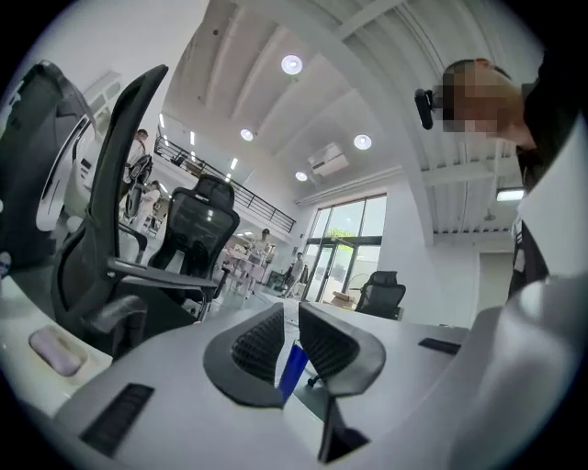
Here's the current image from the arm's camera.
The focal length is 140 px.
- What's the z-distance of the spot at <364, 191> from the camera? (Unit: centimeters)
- ~458 cm.
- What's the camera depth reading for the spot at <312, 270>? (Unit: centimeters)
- ~525 cm.
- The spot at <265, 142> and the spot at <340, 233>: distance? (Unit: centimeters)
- ~527 cm.
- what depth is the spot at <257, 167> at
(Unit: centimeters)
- ~609 cm.
